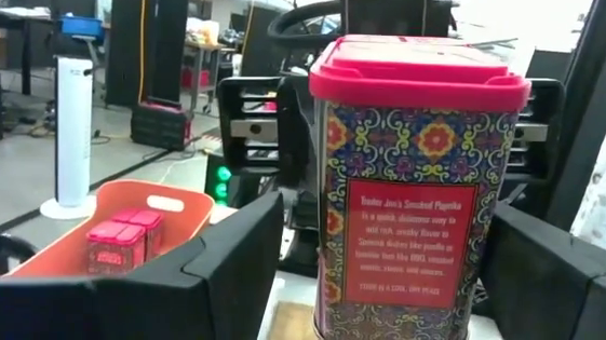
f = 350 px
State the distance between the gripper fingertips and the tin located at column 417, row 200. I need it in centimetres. 3.1
